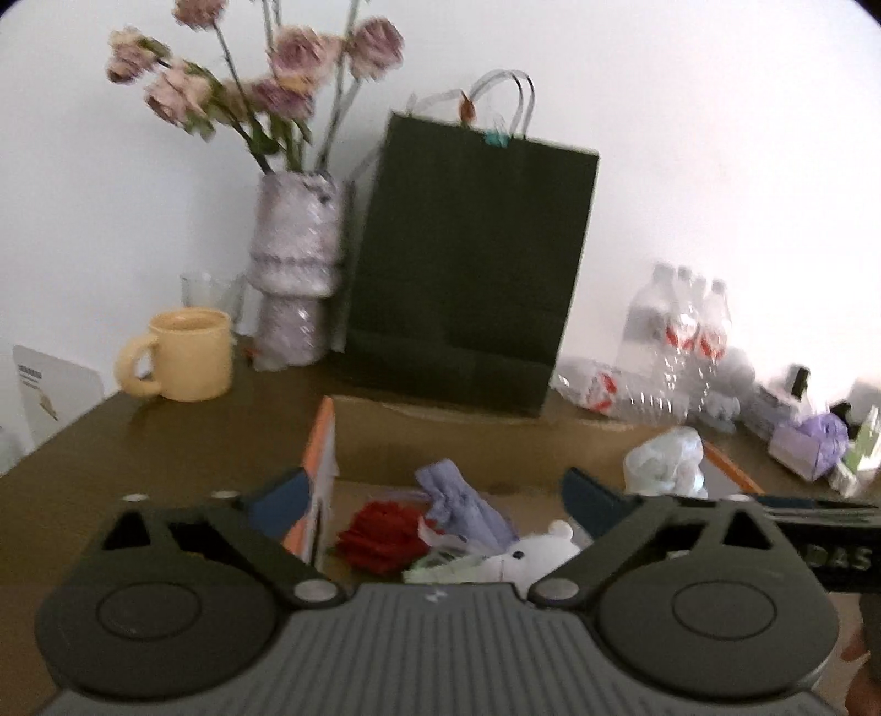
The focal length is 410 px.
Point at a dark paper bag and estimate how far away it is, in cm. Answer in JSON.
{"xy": [466, 272], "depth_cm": 46.0}
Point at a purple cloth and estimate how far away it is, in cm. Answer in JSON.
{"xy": [460, 510], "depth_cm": 26.1}
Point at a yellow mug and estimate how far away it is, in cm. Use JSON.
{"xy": [188, 344], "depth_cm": 35.4}
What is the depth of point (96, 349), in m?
0.644
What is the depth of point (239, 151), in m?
0.518
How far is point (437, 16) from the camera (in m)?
0.437
